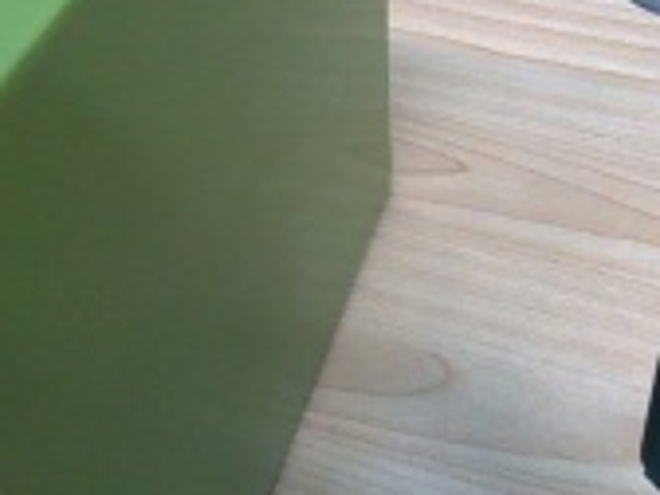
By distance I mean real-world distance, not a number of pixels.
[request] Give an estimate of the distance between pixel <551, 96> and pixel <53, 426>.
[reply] Around 208 mm.
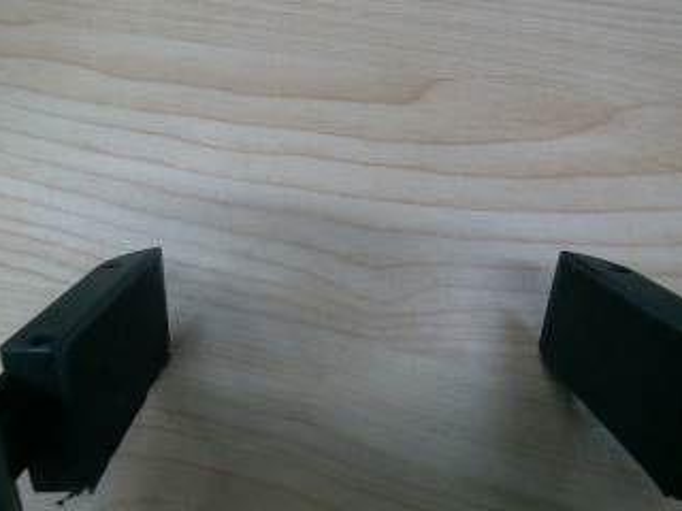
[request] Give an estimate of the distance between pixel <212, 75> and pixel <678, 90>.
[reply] Around 139 mm.
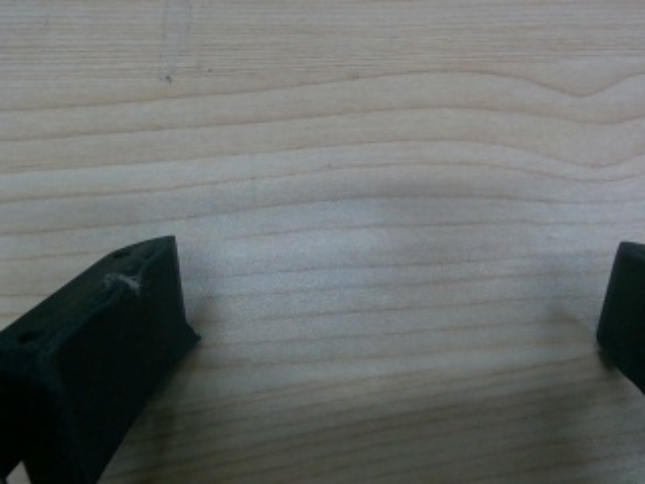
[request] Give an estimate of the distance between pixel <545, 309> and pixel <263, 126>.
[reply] Around 86 mm.
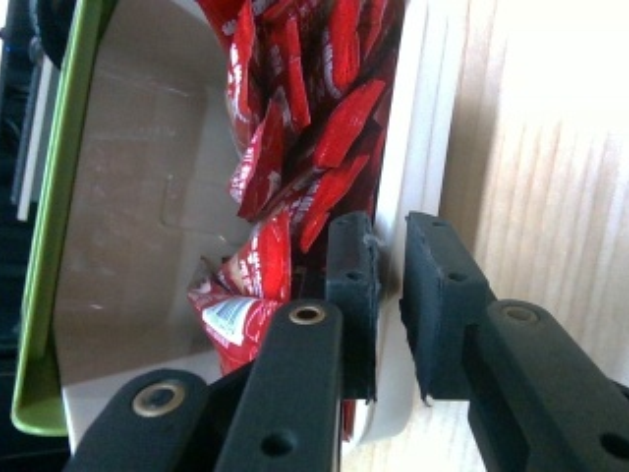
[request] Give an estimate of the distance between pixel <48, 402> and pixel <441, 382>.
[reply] Around 106 mm.
